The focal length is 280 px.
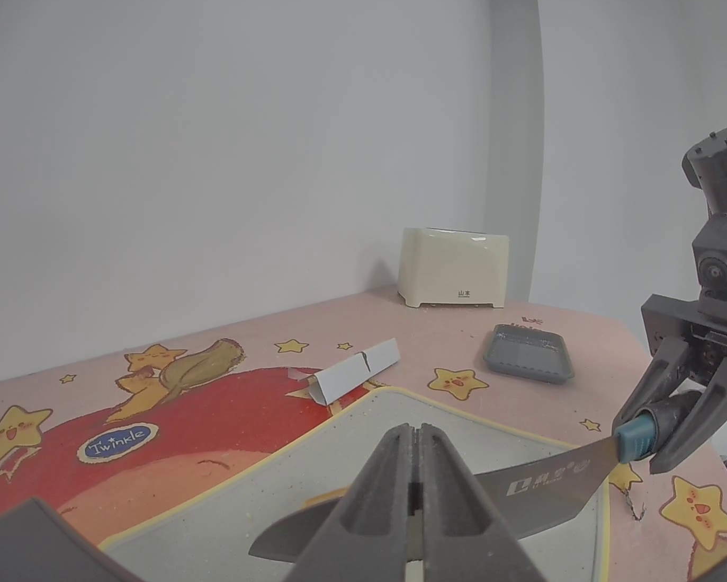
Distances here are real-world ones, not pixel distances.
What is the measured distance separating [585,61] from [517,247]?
3.362ft

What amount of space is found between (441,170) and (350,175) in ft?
1.500

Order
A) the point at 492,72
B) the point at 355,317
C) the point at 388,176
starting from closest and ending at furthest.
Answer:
1. the point at 355,317
2. the point at 388,176
3. the point at 492,72

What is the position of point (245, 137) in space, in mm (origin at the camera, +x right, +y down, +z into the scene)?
(-183, -227, 374)

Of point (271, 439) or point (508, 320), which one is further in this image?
point (508, 320)

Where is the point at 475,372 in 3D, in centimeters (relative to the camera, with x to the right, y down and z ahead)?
(12.3, 9.2, 28.5)

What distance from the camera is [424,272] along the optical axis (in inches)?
20.82

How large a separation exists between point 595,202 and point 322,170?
119.3 cm

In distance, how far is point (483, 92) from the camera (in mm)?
1079

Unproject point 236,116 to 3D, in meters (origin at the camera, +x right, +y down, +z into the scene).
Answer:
(-0.195, -0.253, 0.355)

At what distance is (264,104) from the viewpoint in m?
0.382

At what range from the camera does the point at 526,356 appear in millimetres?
312

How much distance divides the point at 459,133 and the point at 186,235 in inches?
39.81

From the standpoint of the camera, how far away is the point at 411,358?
1.062 ft

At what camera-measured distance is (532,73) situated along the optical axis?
1005mm

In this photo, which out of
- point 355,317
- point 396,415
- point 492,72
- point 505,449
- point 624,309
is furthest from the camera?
point 492,72

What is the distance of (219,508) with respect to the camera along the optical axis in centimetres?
12.1

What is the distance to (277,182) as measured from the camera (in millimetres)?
437

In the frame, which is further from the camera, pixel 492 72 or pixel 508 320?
pixel 492 72

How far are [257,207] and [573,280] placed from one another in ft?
4.288

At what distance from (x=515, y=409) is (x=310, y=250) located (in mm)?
425

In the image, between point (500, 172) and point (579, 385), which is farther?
point (500, 172)

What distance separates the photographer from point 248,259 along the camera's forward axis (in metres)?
0.419
